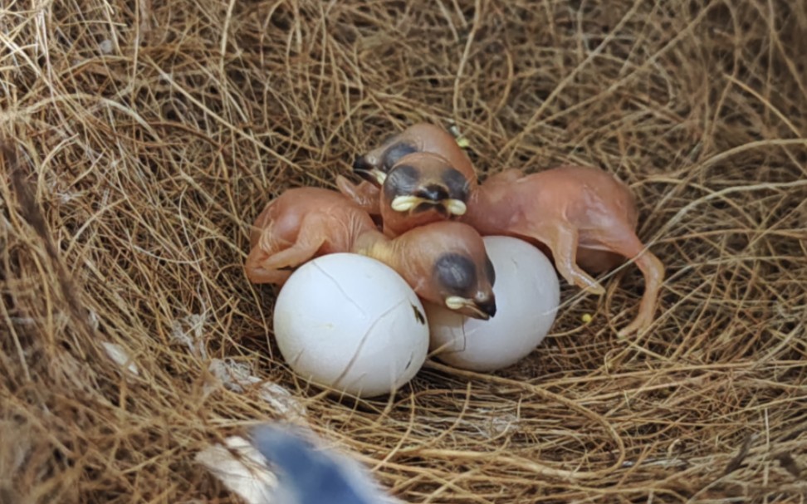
[INFO] depth to the white egg at (x=350, y=325): 12 centimetres.
